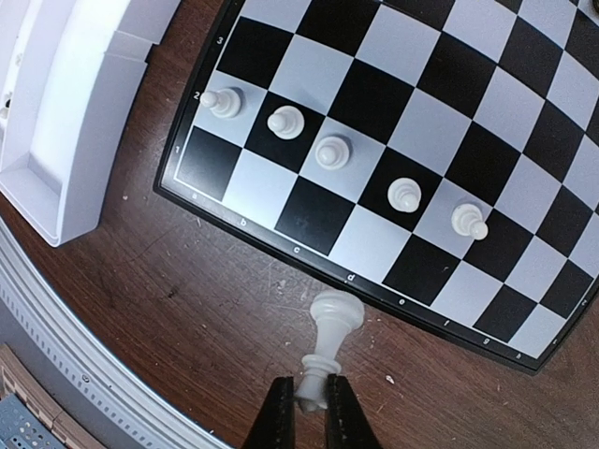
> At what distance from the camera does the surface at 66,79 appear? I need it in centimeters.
~17.8 cm.
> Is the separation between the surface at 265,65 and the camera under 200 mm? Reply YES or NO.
YES.
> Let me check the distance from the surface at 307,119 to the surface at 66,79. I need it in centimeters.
~19.4 cm.
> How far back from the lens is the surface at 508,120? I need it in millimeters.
~127 mm.
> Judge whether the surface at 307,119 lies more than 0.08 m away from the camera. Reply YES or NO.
YES.
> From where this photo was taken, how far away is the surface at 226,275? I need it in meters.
~0.197 m.
